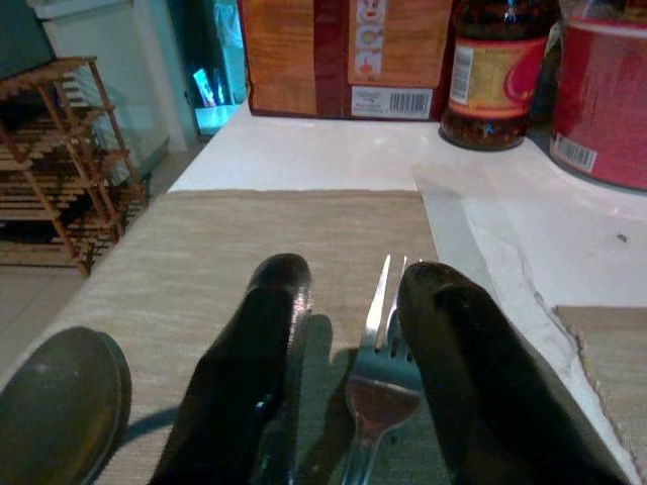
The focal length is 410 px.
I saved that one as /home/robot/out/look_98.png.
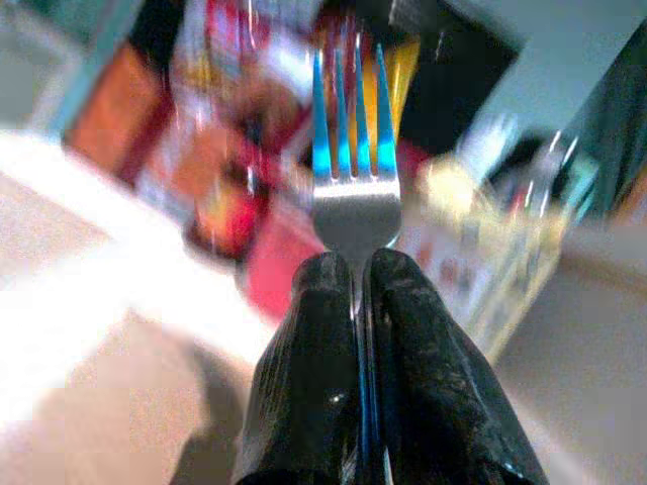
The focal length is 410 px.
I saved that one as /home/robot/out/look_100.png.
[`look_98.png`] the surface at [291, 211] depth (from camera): 23.3cm
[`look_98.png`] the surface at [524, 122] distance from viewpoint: 27.6cm
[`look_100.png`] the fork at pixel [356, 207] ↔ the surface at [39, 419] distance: 12.1cm
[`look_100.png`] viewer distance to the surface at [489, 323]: 36.9cm
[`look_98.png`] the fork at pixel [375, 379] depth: 14.0cm
